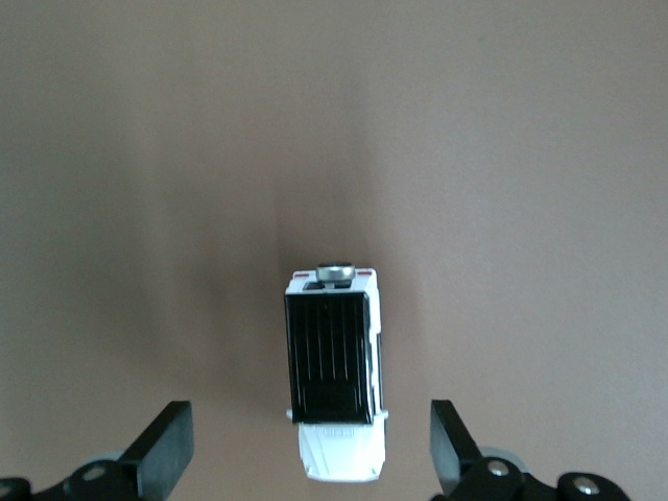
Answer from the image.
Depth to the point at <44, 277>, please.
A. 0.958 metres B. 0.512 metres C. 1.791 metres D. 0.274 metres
D
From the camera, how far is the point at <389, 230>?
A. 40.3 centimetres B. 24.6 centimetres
B
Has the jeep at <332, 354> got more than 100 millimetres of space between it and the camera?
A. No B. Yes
B
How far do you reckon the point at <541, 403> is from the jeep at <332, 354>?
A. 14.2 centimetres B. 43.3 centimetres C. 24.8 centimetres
A
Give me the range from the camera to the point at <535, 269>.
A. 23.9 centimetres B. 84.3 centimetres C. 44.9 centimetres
A
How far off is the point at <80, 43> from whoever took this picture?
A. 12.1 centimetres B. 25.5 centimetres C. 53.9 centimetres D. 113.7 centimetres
B
